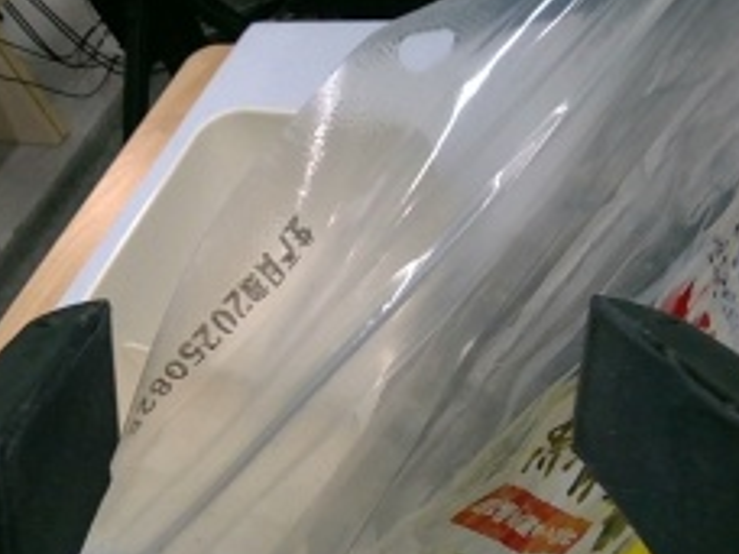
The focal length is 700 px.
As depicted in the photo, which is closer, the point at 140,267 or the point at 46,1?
the point at 140,267

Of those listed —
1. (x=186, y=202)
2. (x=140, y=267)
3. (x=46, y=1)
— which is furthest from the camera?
(x=46, y=1)

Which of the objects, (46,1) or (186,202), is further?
(46,1)

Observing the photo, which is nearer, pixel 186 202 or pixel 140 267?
pixel 140 267

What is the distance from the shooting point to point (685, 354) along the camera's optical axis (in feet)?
0.287

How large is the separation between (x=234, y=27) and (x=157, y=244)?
3.816ft

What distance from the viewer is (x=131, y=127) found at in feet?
4.588

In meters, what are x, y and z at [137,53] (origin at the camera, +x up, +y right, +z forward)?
(0.442, -0.458, 1.349)

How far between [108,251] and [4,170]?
4.381 feet

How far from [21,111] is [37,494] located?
1.713 meters

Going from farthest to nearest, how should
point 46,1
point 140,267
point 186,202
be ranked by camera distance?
point 46,1 → point 186,202 → point 140,267

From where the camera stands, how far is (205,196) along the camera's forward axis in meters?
0.384

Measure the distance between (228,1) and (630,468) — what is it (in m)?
1.609

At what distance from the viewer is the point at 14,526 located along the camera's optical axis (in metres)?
0.064

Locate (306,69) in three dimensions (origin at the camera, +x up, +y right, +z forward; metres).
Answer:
(0.159, -0.050, 0.542)

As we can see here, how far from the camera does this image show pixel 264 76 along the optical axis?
54.9 centimetres

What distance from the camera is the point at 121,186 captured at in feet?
1.766

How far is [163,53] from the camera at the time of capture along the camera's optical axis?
56.19 inches

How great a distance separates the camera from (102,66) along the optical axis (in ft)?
5.667

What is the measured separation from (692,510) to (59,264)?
495 millimetres

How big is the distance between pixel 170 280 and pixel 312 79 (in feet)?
0.765

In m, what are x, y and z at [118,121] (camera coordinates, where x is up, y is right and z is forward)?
(0.370, -0.596, 1.612)

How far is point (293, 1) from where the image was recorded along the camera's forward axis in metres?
1.524
